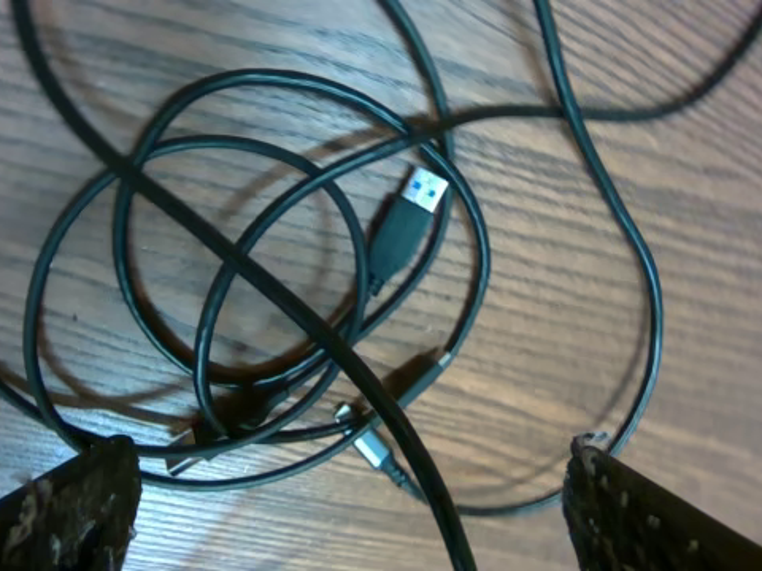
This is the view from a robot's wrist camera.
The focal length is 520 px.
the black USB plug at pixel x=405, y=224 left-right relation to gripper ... right
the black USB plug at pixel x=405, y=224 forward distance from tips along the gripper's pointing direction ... 4.0 inches
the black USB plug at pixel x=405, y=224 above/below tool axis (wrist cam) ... 0.5 inches up
